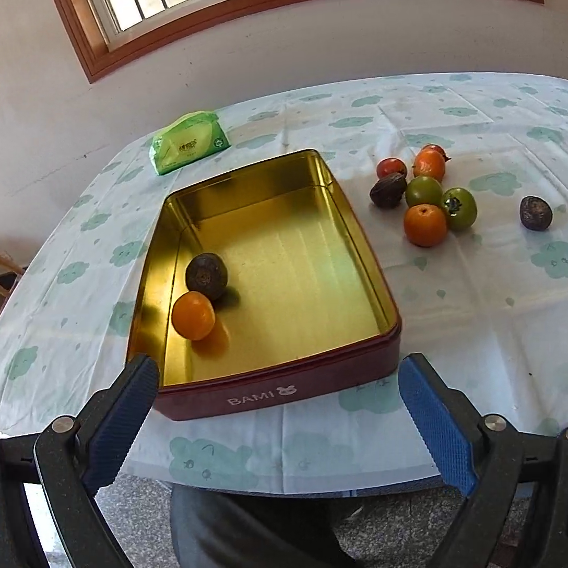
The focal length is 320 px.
In real life, the one that is shorter in length out of the green tissue pack and the orange seen at (192,319) is the orange.
Toward the green tissue pack seen at (192,138), the dark wrinkled fruit seen at (534,213) needs a camera-frame move of 14.8 inches to the left, 6.6 inches up and 10.7 inches forward.
The dark wrinkled fruit seen at (534,213) is offset from the orange seen at (192,319), in the camera's directions, by 11.8 inches to the right, 3.5 inches up and 0.7 inches back.
